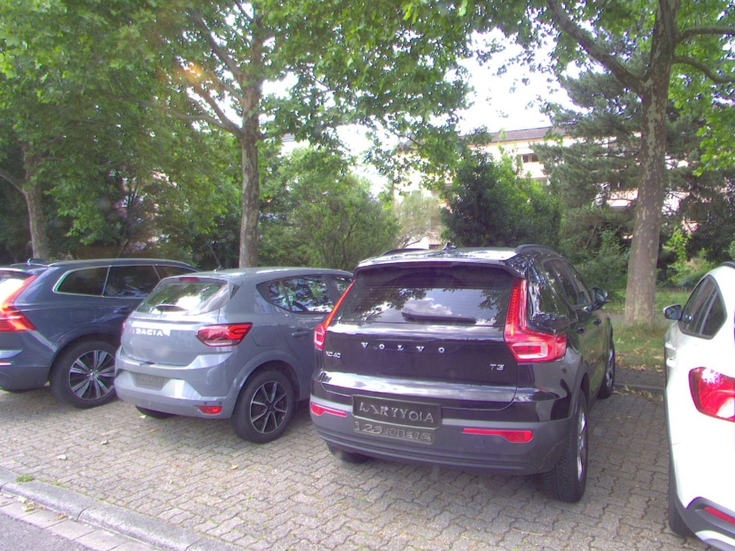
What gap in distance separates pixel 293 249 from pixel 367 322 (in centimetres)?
3197

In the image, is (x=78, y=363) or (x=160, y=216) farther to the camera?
(x=160, y=216)

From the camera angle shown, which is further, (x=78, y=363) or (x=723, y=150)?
(x=723, y=150)

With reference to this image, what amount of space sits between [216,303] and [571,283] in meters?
2.96

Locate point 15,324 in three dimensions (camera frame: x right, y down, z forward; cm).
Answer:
(-361, 49, 548)

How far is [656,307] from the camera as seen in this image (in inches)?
324

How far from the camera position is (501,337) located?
9.12 feet

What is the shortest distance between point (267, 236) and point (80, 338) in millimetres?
28589

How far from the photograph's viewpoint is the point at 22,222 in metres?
25.2

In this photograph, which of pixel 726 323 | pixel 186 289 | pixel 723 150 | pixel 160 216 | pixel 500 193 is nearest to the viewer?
pixel 726 323

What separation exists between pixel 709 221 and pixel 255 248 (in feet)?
79.0

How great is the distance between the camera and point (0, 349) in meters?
5.48

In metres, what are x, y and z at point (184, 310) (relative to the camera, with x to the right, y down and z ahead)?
(-1.58, 0.29, 4.48)

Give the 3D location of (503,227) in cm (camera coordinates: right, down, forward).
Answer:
(419, -142, 1497)

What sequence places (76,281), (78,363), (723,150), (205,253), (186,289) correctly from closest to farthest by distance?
1. (186,289)
2. (78,363)
3. (76,281)
4. (723,150)
5. (205,253)

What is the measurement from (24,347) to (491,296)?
16.5ft

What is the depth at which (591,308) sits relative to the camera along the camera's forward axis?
4.39 meters

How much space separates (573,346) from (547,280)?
17.4 inches

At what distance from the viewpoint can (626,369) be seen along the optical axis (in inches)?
254

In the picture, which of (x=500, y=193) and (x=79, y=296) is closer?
(x=79, y=296)

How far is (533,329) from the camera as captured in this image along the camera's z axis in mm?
2808

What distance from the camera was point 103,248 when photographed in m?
27.3

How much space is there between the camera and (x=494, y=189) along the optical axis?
15.3 m
